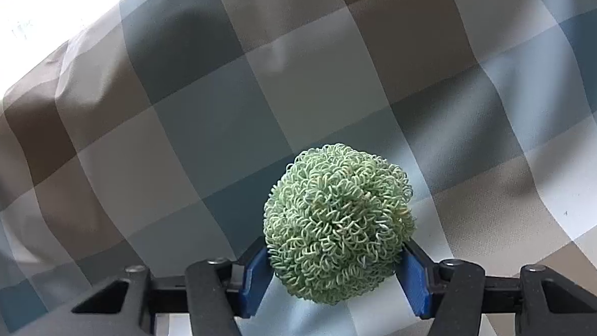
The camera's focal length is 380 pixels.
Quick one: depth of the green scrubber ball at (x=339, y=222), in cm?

11.5 cm.

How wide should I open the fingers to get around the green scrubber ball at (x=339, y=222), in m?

0.048 m.

